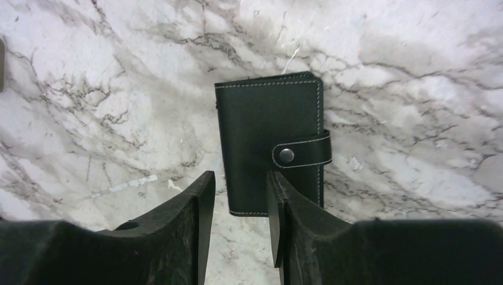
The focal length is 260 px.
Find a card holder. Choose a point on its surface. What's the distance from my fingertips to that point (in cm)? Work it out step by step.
Where the fingertips would meet: pixel (241, 176), depth ≈ 14.9 cm
Card holder: pixel (274, 139), depth ≈ 18.6 cm
Ahead = object depth − fingertip depth = 18.6 − 14.9 = 3.7 cm
Right of the fingertips ≈ 2.2 cm
Down from the fingertips ≈ -2.2 cm
Distance = √(ahead² + right² + down²) = √(3.7² + 2.2² + (-2.2)²) = 4.8 cm
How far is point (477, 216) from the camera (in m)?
0.174
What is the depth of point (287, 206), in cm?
9.2
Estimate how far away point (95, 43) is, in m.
0.226
